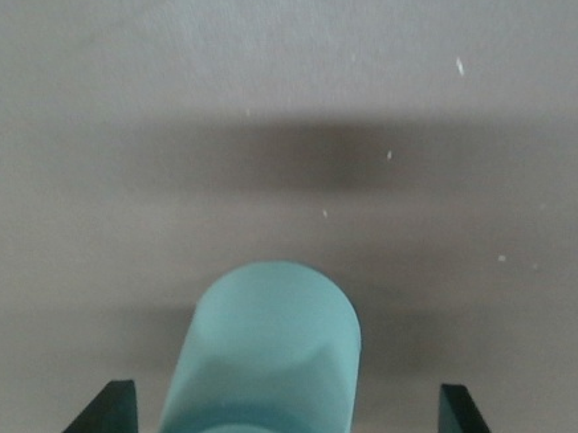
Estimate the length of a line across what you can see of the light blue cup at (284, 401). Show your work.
Actual size ≈ 5.8 cm
Edge pixels: (172, 384), (351, 411)
Size in the image = sqrt((351 - 172)^2 + (411 - 384)^2) = 181 px
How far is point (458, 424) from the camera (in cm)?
12.5
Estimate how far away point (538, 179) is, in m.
0.204
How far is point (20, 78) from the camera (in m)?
0.196
